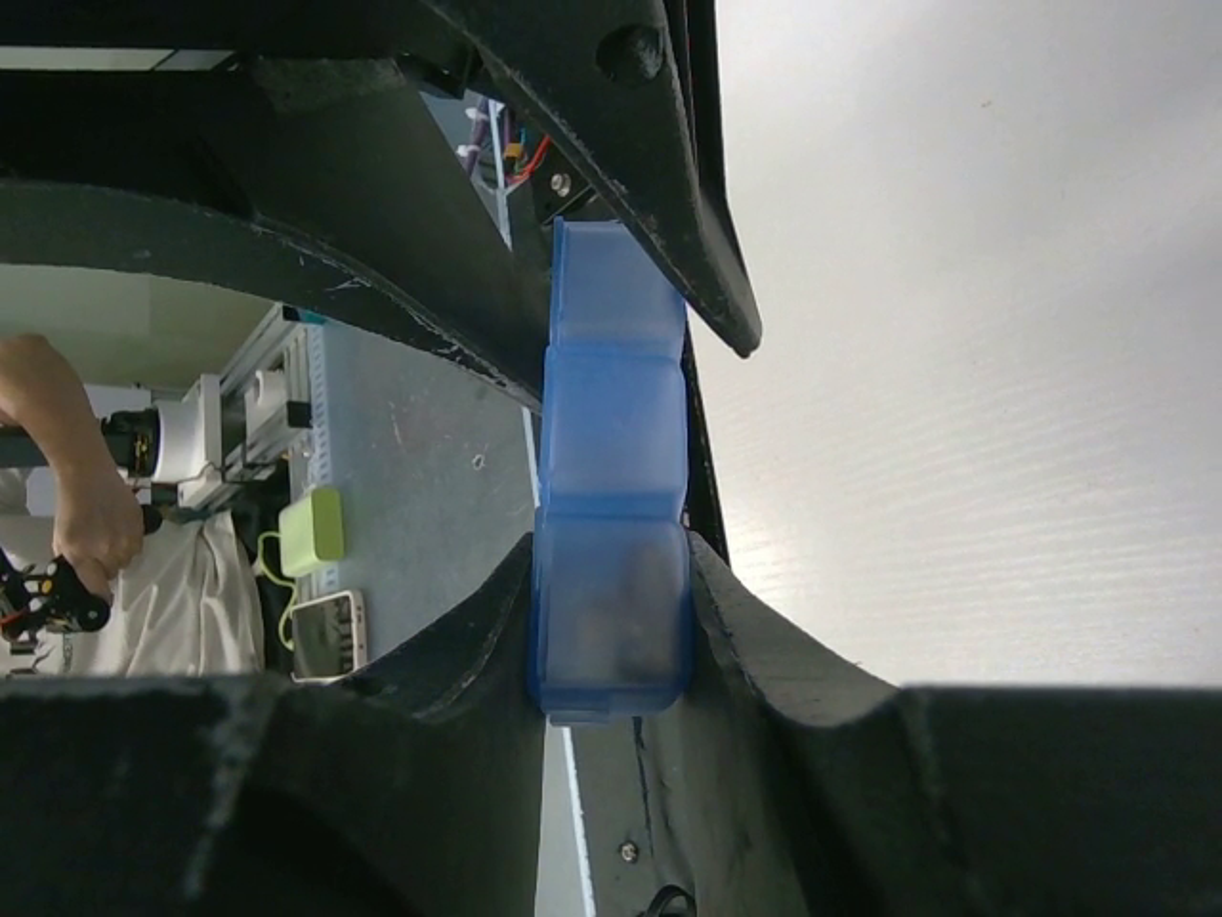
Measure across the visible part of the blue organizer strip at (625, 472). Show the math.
Real size: about 2.3 cm
Edge pixels: (539, 470), (686, 475)
Size in pixels = sqrt((686 - 539)^2 + (475 - 470)^2) = 147 px
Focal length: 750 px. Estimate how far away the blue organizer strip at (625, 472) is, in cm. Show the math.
Distance = focal length * real size / size in pixels = 750 * 2.3 / 147 = 11.7 cm
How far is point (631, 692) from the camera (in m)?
0.104
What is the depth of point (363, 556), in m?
0.691
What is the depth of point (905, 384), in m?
0.309
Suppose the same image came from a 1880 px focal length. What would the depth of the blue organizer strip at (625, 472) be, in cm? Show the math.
Distance = focal length * real size / size in pixels = 1880 * 2.3 / 147 = 29.4 cm
